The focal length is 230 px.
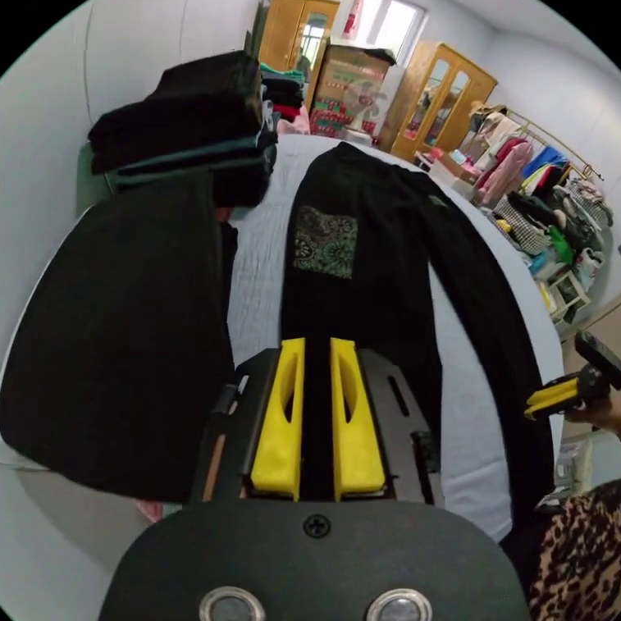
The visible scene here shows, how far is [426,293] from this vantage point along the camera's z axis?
1.360 feet

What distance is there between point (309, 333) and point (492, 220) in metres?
1.87

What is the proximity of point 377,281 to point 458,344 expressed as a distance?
0.20 m

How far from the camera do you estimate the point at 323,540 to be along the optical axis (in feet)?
0.12

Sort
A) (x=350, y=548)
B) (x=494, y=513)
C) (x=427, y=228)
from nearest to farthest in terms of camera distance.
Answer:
(x=350, y=548) → (x=494, y=513) → (x=427, y=228)

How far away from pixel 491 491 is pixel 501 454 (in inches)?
3.08

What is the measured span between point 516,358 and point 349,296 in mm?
409

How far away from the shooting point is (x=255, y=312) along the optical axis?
0.33 meters

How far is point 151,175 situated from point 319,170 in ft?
1.39

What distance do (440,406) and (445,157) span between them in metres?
2.94

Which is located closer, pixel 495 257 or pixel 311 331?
pixel 311 331

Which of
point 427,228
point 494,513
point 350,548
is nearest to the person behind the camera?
point 350,548

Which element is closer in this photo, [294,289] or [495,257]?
[294,289]

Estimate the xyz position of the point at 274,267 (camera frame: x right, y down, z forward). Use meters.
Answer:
(-0.060, -0.073, 0.381)

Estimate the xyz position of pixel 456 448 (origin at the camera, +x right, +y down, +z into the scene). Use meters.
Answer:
(0.240, 0.215, 0.284)

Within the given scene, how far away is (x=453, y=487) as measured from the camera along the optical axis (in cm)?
24.9

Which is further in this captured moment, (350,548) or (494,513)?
(494,513)

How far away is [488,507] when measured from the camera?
23.1 cm

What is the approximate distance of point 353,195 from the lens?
53.7 centimetres

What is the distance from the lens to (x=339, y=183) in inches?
22.06

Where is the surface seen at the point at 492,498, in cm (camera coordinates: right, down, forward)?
(33.4, 32.3, 24.1)

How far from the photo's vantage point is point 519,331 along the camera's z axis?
423 mm

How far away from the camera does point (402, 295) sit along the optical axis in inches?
15.34
